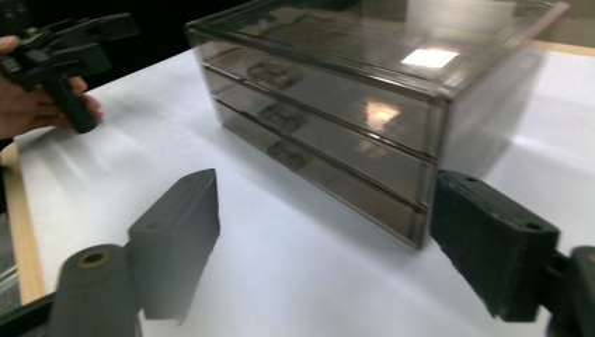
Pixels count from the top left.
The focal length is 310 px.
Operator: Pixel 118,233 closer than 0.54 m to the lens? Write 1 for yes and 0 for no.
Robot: 1
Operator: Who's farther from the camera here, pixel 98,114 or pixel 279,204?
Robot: Pixel 98,114
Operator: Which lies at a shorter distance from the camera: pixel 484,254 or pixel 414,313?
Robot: Pixel 484,254
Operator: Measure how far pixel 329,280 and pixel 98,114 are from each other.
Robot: Roughly 0.360 m
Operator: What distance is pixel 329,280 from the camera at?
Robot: Roughly 0.180 m
